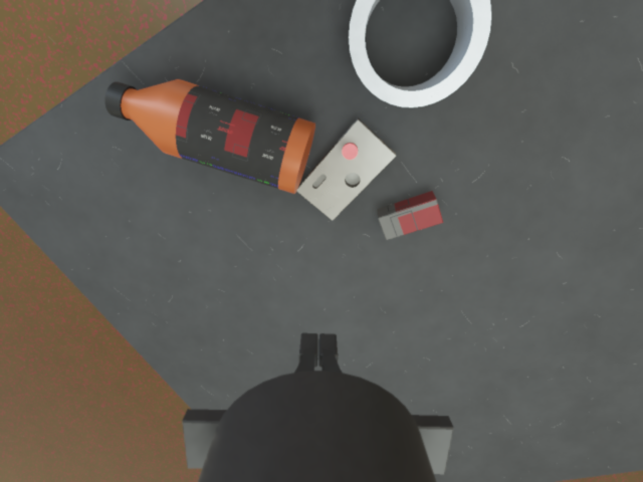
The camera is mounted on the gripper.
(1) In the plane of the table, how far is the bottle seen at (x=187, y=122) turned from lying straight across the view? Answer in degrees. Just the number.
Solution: 16
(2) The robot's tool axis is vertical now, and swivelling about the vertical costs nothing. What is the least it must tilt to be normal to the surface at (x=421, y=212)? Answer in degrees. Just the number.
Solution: 0
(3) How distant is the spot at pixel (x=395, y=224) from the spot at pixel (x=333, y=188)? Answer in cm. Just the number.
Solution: 7.2
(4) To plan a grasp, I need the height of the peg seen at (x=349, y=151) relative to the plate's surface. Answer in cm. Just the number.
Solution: 0.6
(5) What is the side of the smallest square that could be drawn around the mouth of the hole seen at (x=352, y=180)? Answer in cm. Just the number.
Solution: 1.5
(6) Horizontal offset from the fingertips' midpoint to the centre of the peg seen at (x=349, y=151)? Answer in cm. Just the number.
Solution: 5.5
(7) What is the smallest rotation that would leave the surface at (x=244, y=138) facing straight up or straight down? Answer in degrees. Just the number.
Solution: 20
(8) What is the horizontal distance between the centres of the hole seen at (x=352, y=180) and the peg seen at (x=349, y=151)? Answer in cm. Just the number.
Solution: 3.0
